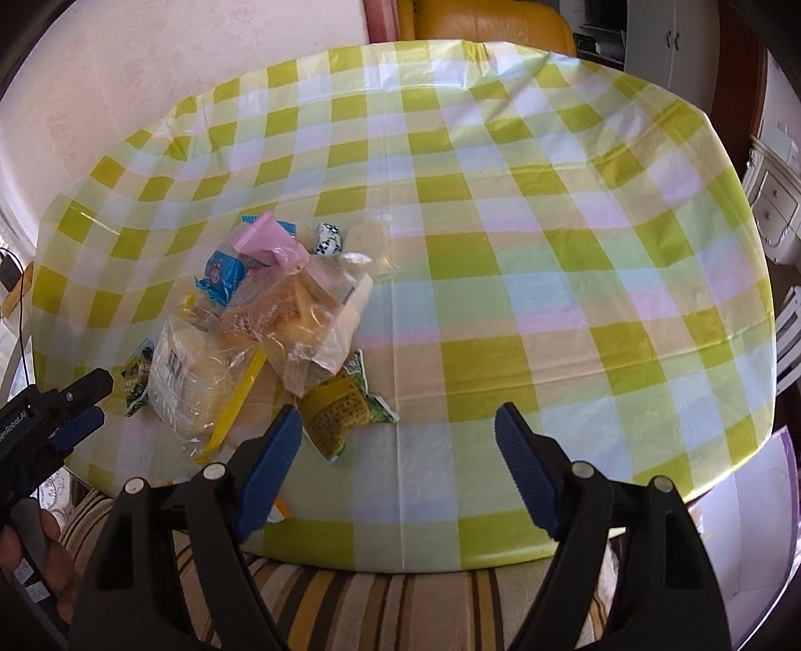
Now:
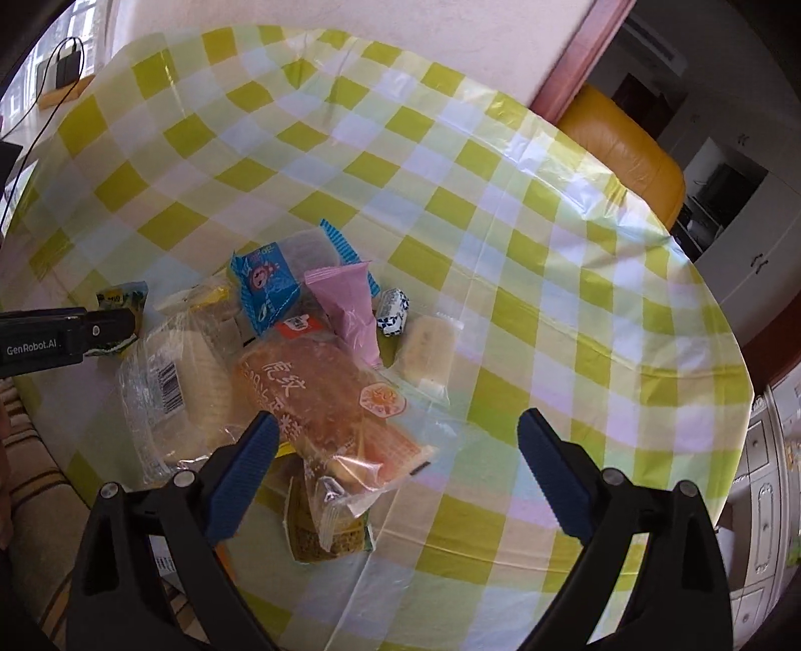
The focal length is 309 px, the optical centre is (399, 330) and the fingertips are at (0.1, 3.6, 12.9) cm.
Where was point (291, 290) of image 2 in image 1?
[235, 265]
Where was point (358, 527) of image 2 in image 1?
[349, 389]
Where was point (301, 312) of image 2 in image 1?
[247, 272]
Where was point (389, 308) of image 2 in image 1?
[319, 237]
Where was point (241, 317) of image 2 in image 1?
[217, 309]
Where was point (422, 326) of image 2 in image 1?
[353, 234]
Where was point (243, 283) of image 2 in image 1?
[208, 290]
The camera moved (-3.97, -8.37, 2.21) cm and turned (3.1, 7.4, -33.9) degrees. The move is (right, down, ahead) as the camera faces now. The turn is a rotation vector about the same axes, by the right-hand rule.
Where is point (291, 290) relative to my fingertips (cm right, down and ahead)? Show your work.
Same point in image 1: (235, 265)
Lens distortion: too large to triangulate
Depth by eye ≈ 17.5 cm
Right of the camera ≈ -6.4 cm
Down from the camera ≈ -2.4 cm
From the fingertips = (right, down, depth) − fingertips = (-6.4, -2.4, 17.5) − (0.1, 3.6, 12.9) = (-6.5, -6.0, 4.6) cm
Would closing now pinch that exact spot? no
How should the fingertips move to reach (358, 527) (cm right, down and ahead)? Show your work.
Same point in image 1: (349, 389)
Lens distortion: too large to triangulate
Depth by eye ≈ 13.0 cm
Right of the camera ≈ -2.0 cm
Down from the camera ≈ 9.8 cm
From the fingertips = (right, down, depth) − fingertips = (-2.0, 9.8, 13.0) − (0.1, 3.6, 12.9) = (-2.1, 6.2, 0.1) cm
Would closing now pinch that exact spot? no
